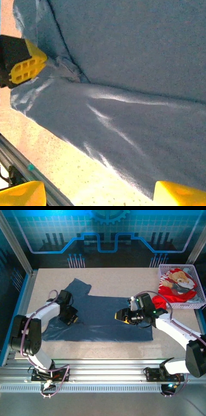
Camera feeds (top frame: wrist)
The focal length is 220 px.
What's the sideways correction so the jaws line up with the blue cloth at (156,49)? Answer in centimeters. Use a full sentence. I need to move sideways to line up with the blue cloth at (156,49), and the move is 6 centimeters to the right.
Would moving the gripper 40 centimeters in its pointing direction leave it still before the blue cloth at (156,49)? no
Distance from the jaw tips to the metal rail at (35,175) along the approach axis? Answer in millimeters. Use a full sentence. Depth-wise, along the approach, the metal rail at (35,175) lies in front of the fingers by 289 millimeters.
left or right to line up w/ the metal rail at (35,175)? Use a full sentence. In this image, the metal rail at (35,175) sits on the gripper's left.
